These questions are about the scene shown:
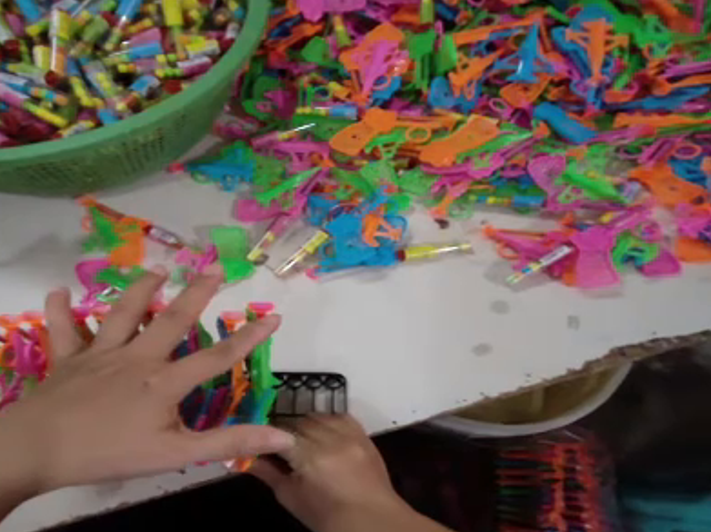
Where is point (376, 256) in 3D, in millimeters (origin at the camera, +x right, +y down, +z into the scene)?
(14, -8, 457)

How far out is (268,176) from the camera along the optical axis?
50.5cm

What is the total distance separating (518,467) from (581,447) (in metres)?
0.08

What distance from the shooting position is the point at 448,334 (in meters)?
0.44

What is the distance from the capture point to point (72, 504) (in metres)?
0.34

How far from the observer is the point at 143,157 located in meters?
0.43

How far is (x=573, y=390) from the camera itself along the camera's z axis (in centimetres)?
67.3

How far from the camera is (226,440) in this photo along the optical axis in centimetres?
23.9

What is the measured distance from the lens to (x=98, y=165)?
41.9 cm

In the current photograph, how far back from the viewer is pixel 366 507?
0.958 feet

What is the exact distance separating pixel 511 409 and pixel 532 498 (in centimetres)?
14.4

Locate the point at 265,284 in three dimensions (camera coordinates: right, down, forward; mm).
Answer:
(-73, 21, 454)

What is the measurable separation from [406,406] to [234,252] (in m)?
0.21

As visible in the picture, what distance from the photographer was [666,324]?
46.0 centimetres

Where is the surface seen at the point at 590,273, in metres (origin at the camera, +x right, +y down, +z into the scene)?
(0.172, 0.011, 0.467)
